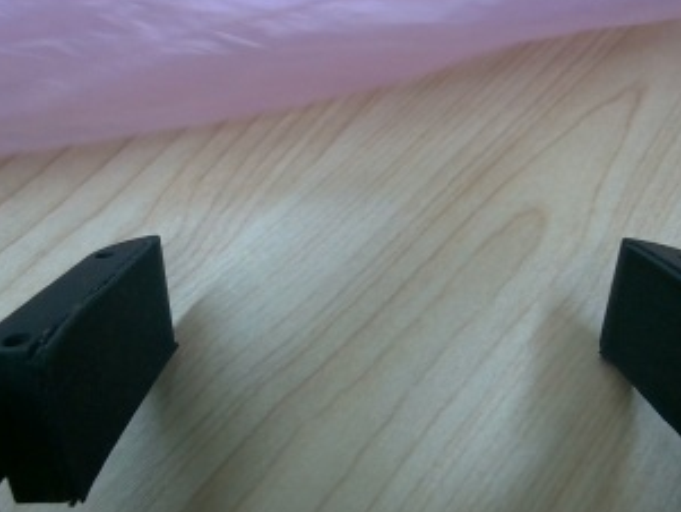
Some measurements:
Q1. Does pixel x=37, y=451 sit beyond the 10 cm mark from the camera? Reply YES or NO.
A1. NO.

Q2. Of pixel x=317, y=386 and the bag at x=207, y=53, which has the smaller depth?
A2. pixel x=317, y=386

Q3. please estimate depth for pixel x=320, y=64
Measure in cm. Digits only.
A3. 13.2

Q4. If I'm looking through this camera, how far away is pixel x=426, y=16? Measure in cm. Digits only.
A4. 13.9

Q5. Is it pixel x=388, y=73 or pixel x=48, y=252 that's farther from the camera?
A5. pixel x=388, y=73

